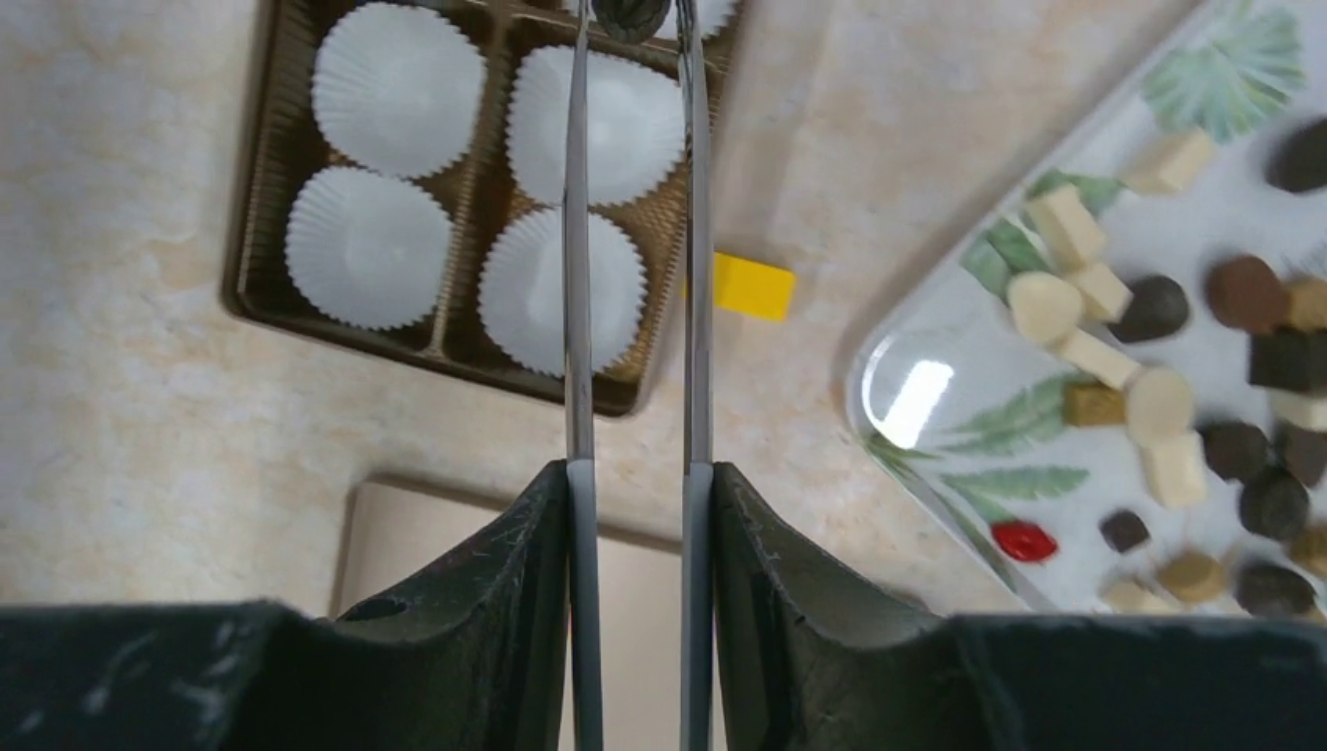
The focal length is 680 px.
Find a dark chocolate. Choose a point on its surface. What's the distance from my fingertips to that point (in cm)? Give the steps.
Where the fingertips would meet: pixel (646, 473), depth ≈ 14.9 cm
Dark chocolate: pixel (1296, 171), depth ≈ 29.7 cm
Forward = object depth − fingertip depth = 29.7 − 14.9 = 14.8 cm
Right of the fingertips ≈ 28.4 cm
Down from the fingertips ≈ -11.3 cm
Straight-line distance = √(forward² + right² + down²) = √(14.8² + 28.4² + (-11.3)²) = 34.0 cm
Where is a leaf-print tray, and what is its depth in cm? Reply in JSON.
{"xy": [955, 390], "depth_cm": 33.8}
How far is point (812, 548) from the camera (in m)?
0.095
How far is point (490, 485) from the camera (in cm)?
36.5
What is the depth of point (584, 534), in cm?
12.4
